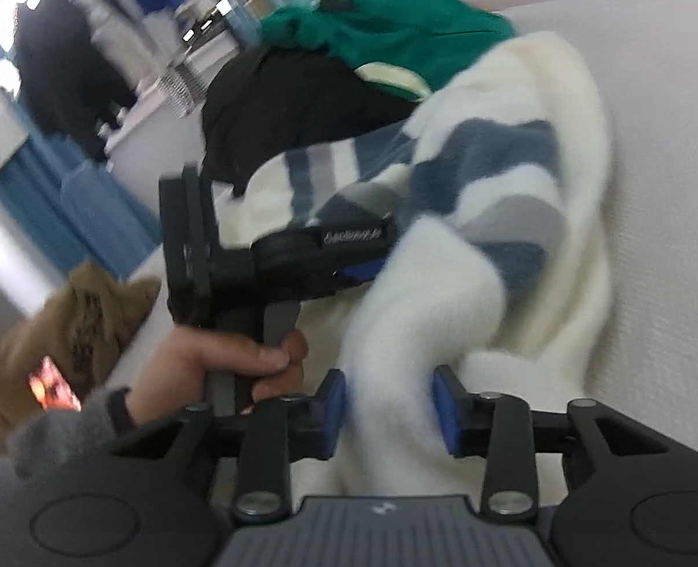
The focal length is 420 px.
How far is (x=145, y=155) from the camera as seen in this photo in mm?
1832

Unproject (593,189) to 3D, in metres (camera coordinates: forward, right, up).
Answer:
(0.244, 0.162, 0.063)

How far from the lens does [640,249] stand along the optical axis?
240 millimetres

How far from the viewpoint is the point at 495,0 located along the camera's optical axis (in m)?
1.508

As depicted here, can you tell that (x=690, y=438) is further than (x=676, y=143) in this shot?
No

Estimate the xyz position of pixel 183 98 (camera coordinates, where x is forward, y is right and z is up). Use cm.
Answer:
(162.1, -73.2, 79.5)

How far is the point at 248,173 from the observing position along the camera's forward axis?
63.3 cm

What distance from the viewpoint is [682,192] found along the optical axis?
0.793ft

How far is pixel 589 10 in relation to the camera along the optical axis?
0.562 meters

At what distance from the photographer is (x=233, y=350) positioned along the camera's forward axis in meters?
0.245

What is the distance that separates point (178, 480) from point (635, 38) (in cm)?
66.5

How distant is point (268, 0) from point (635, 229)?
4.941ft

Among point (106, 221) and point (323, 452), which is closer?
point (323, 452)

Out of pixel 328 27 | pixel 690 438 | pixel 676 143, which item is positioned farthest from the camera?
pixel 328 27

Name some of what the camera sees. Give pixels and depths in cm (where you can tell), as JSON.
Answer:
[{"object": "brown bag", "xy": [80, 325], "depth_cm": 55.4}, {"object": "fleece garment", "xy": [501, 221]}, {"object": "black garment", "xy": [293, 100], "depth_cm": 57.1}]

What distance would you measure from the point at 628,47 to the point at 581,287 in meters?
0.443

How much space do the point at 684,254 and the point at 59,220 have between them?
2232 mm

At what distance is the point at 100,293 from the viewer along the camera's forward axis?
585mm
